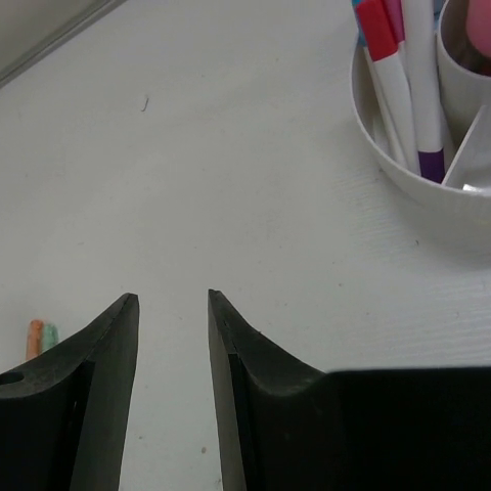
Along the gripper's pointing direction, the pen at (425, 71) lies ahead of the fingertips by 11.5 centimeters.
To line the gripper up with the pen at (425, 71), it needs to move 12.5 centimeters right.
